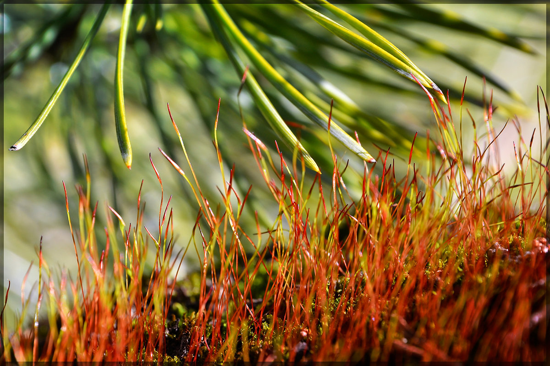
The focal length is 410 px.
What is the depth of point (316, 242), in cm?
5.7
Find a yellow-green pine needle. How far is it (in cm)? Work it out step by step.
Pixel: (61, 83)
Edge pixels: (16, 150), (109, 3)
Span in the image = √((109 - 16)² + (150 - 3)²) = 174 px
Actual span ≈ 2.2 cm
Depth = focal length · actual span / span in the image = 410 · 2.2 / 174 = 5.2 cm
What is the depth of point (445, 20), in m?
0.076
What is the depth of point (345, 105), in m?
0.077
